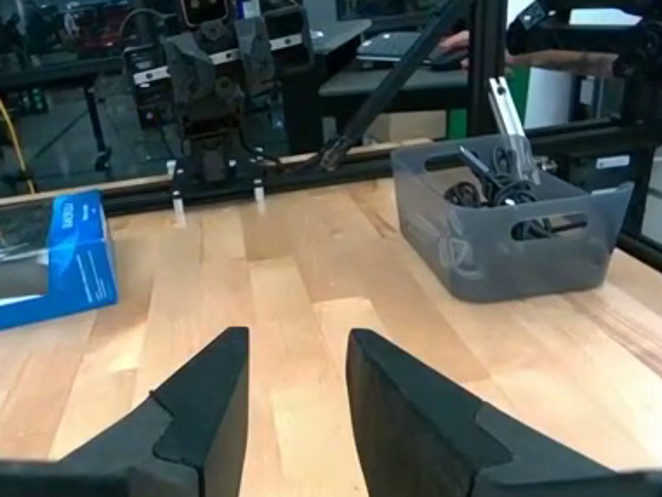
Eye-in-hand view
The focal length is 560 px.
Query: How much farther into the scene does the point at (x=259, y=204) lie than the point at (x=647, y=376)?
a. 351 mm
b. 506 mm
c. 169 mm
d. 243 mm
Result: a. 351 mm
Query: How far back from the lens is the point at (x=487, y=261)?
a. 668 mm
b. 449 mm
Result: b. 449 mm
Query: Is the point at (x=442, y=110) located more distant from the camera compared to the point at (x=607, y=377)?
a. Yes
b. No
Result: a. Yes
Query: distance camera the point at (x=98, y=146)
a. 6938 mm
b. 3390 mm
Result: b. 3390 mm
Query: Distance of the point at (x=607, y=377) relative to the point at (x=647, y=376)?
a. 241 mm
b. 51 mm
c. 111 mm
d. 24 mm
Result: d. 24 mm
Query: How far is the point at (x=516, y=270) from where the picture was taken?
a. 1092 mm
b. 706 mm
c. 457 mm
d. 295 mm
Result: c. 457 mm
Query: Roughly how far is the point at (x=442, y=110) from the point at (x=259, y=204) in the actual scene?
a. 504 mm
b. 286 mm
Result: a. 504 mm
